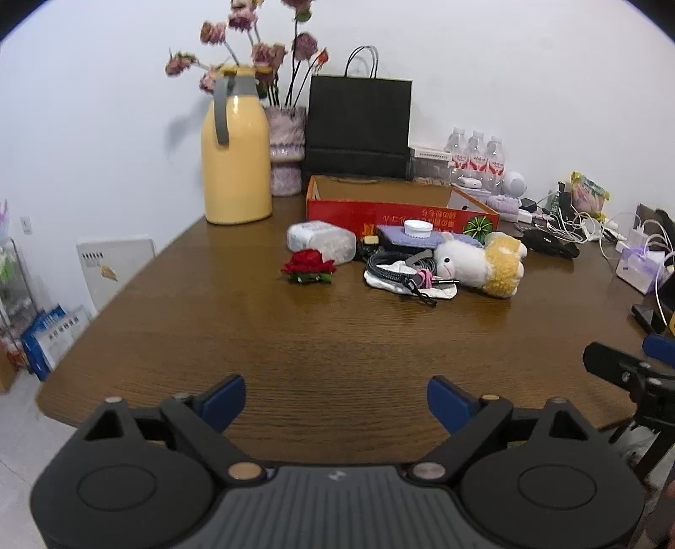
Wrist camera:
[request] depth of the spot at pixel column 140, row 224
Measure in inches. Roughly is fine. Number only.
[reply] 36
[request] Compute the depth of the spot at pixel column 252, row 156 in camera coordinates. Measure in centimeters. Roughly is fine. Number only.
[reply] 53
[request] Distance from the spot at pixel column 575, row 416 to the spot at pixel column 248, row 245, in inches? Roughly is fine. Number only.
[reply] 19
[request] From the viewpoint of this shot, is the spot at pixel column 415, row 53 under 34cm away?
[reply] Nope
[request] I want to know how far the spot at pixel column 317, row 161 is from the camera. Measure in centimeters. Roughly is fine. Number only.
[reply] 73
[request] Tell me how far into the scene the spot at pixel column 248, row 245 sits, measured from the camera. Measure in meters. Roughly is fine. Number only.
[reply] 0.47
